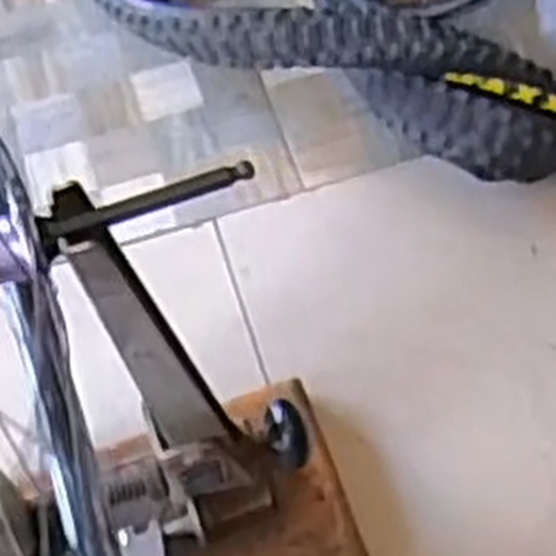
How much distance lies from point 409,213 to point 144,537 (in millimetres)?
447

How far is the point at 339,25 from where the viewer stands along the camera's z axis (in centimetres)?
106.1

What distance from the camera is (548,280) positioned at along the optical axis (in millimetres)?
1117

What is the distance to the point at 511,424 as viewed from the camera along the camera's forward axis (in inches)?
41.53

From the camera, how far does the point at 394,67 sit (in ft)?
3.59

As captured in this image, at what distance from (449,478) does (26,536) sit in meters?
0.37

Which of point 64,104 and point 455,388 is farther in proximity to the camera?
point 64,104

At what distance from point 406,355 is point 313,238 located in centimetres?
15.1

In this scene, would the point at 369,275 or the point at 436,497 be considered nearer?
the point at 436,497

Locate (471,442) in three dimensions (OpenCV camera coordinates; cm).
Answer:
(17.5, 14.8, 105.1)

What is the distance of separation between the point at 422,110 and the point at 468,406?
281mm

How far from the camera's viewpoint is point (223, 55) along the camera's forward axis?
43.17 inches

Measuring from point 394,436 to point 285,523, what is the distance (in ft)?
0.49

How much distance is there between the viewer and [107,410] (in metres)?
0.99

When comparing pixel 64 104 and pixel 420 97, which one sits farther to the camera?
pixel 64 104

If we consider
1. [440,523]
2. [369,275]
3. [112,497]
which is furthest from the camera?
[369,275]

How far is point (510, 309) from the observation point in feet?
3.65

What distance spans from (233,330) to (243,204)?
136 millimetres

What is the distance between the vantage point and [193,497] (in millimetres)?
889

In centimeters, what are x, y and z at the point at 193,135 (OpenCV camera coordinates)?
(-8.8, -14.9, 119.7)

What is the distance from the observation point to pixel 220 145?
1197 millimetres

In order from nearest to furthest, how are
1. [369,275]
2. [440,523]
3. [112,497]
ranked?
1. [112,497]
2. [440,523]
3. [369,275]

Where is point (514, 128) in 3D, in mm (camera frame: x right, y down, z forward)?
(221, -139, 1065)
